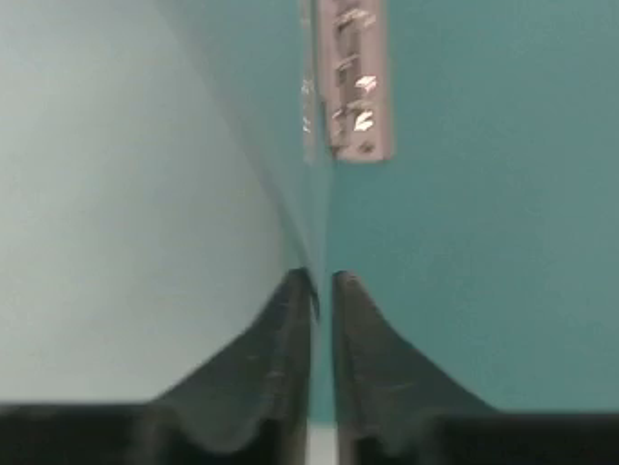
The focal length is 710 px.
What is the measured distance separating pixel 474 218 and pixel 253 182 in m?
0.093

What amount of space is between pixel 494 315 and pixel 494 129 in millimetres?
86

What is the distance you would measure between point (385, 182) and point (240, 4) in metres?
0.101

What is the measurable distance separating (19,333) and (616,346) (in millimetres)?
228

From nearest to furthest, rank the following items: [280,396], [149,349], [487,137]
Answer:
[280,396]
[149,349]
[487,137]

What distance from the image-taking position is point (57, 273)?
0.244 m

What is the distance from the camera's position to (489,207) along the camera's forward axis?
0.297 metres

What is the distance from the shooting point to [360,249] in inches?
10.78

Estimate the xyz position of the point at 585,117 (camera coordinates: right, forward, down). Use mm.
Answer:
(130, 332, -55)

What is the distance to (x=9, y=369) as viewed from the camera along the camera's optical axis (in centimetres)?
23.0

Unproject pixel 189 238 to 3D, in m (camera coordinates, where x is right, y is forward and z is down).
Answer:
(-0.044, 0.261, 0.002)

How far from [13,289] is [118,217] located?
0.141ft

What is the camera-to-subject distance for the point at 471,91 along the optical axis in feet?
1.045

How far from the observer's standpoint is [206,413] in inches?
3.08

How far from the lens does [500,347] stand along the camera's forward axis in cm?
27.5

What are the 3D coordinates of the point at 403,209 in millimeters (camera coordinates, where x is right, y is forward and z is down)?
(37, 285, -10)

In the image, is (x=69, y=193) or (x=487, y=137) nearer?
(x=69, y=193)

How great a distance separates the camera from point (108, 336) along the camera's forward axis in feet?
0.791

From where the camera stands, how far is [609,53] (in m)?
0.353

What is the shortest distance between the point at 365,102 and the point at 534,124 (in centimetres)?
8.3

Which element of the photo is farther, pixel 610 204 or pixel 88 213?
pixel 610 204

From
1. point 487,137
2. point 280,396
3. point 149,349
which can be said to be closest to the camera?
point 280,396

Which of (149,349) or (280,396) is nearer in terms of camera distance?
(280,396)
